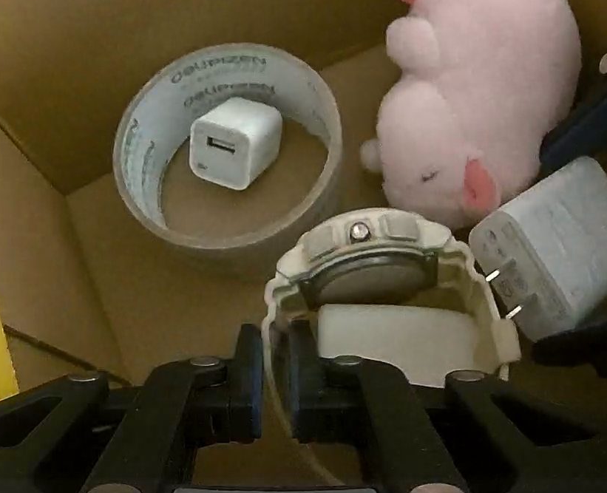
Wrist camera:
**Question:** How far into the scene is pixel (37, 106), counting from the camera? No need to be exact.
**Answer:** 18cm

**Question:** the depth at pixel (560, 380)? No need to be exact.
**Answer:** 18cm

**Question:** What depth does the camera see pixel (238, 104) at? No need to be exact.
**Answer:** 20cm

